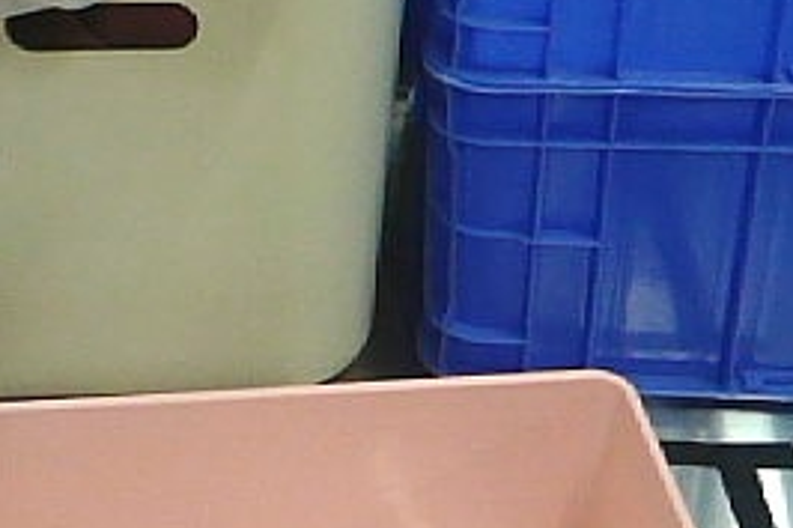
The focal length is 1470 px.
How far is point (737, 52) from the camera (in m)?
0.61
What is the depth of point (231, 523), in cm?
55.0
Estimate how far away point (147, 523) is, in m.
0.55
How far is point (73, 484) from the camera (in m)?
0.54
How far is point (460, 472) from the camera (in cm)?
55.1
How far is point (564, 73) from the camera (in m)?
0.61
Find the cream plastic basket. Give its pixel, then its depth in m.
(174, 174), 0.626 m
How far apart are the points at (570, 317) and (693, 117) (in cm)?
11.3
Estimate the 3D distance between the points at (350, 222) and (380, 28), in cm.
9.3
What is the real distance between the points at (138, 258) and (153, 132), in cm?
6.1
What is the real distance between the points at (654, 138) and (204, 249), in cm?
20.0
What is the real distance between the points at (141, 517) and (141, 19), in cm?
19.7
